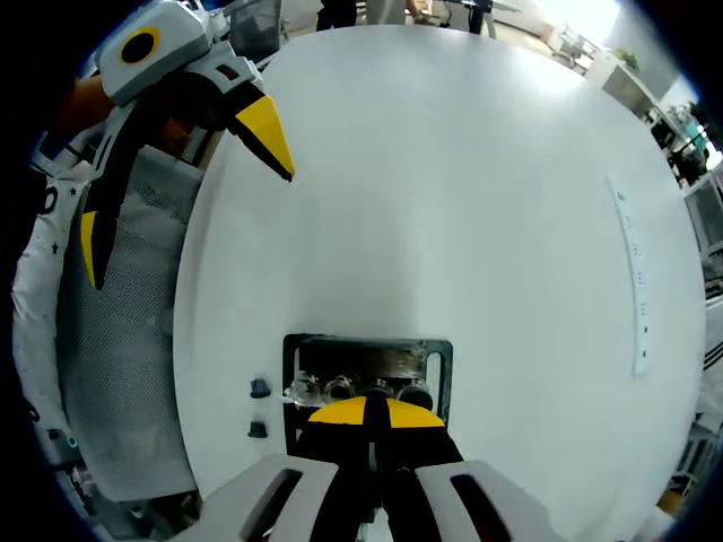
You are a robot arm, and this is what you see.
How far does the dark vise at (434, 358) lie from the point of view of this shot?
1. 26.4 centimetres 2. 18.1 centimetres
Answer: 2
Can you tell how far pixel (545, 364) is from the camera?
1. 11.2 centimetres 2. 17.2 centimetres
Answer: 2
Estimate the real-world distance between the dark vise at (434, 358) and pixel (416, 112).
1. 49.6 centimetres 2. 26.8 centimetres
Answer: 2
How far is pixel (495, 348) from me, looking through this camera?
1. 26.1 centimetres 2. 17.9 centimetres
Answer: 2
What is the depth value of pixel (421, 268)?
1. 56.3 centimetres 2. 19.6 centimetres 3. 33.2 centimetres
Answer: 2
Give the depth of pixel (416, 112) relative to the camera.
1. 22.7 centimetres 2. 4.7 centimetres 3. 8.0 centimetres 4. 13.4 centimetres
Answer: 1
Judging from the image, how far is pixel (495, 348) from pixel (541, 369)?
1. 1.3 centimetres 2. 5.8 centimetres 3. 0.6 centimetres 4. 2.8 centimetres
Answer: 2
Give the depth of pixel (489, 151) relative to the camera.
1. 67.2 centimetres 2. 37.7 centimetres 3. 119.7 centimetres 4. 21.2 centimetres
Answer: 4
